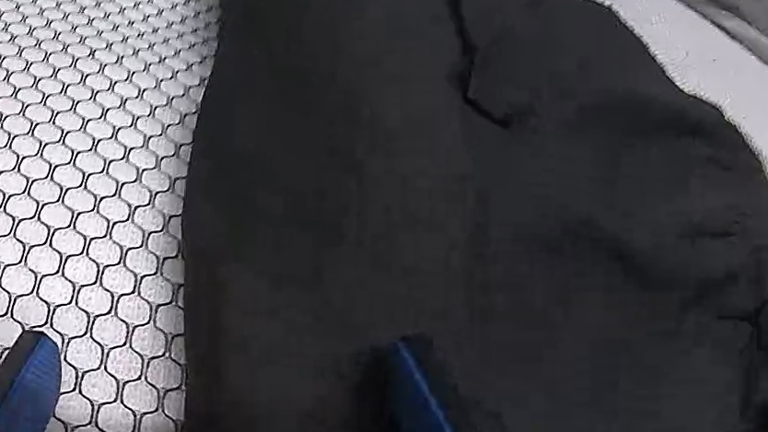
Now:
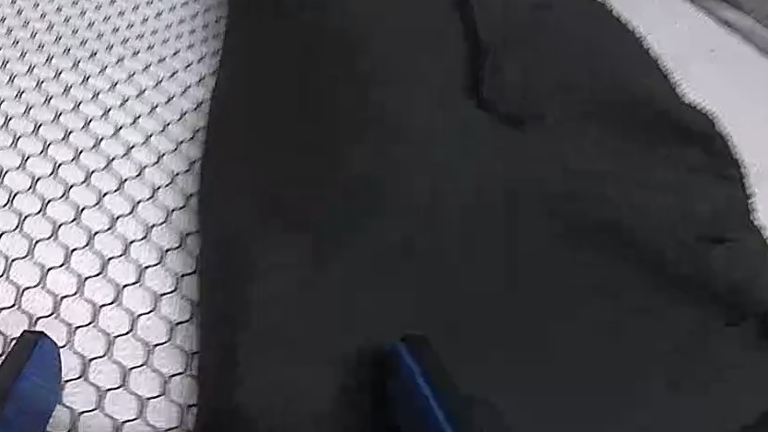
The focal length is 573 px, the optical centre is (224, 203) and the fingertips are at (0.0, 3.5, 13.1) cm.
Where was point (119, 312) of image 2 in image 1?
[115, 323]
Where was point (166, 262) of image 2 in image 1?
[163, 272]
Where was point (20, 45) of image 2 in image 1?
[17, 42]
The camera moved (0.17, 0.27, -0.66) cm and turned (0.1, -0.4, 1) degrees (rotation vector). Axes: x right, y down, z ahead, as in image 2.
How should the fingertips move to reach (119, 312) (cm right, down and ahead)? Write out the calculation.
Match in image 1: (115, 323)
Lens distortion: small
Corrected for the turn = (115, 323) rotated by (-0.1, 0.4, -1) degrees = (121, 326)
Shift in y = 326 − 312 = 14 px
Pixels from centre = 326 − 203 = 123 px
Depth = (focal length × move down − pixels from centre × move ahead) / shift = (573 × 0.27 − 123 × (-0.66)) / 14 = (154.71 − (-81.18)) / 14 = 235.89 / 14 = 16.8 cm
Right of the camera = (x − centre x) × depth / focal length = (119 − 224) × 16.8 / 573 = -3.1 cm
Down from the camera = (y − centre y) × depth / focal length = (312 − 203) × 16.8 / 573 = 3.2 cm
From the fingertips = (right, down, depth) − fingertips = (-3.1, 3.2, 16.8) − (0.0, 3.5, 13.1) = (-3.1, -0.3, 3.7) cm
Would the fingertips close on that exact spot? no
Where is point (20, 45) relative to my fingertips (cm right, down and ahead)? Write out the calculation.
Match in image 1: (17, 42)
Lens distortion: too large to triangulate
Depth ≈ 22.9 cm
Right of the camera ≈ -8.8 cm
Down from the camera ≈ -6.8 cm
From the fingertips = (right, down, depth) − fingertips = (-8.8, -6.8, 22.9) − (0.0, 3.5, 13.1) = (-8.8, -10.3, 9.8) cm
Would the fingertips close on that exact spot? no
